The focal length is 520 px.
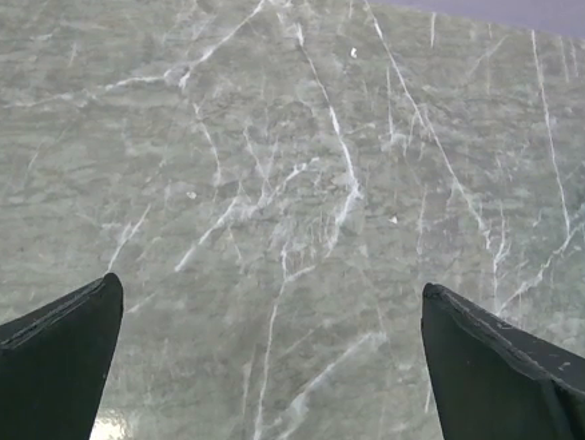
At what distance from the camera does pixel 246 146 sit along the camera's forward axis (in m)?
0.455

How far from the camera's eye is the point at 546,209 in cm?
52.9

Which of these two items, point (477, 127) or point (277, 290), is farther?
point (477, 127)

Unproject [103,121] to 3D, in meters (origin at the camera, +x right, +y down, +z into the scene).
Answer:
(-0.153, -0.080, 0.424)

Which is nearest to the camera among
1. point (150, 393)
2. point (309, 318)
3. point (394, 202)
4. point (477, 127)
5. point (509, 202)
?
point (150, 393)

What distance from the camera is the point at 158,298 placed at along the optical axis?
0.368m

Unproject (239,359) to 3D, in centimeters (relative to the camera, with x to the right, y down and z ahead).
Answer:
(-3.7, 9.7, 36.4)

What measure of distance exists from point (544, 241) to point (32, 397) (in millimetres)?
503

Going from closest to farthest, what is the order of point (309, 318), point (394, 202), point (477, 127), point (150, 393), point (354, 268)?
point (150, 393), point (309, 318), point (354, 268), point (394, 202), point (477, 127)

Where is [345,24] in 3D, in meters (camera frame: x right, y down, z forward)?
(0.058, -0.213, 0.574)

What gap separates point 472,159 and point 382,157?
0.103 metres

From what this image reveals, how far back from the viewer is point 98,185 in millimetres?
396

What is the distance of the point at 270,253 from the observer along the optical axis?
0.411 metres

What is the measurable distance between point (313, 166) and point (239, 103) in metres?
0.088

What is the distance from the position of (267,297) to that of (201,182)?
0.109 meters

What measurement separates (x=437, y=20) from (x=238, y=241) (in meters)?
0.400

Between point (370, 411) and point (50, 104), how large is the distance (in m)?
0.342

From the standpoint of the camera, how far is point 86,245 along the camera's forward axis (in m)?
0.371

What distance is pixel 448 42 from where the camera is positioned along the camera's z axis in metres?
0.615

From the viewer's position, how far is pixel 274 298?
1.293 ft

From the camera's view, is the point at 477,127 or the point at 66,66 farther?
the point at 477,127

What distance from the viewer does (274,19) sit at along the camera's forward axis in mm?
543

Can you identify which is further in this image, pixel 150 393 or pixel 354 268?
pixel 354 268
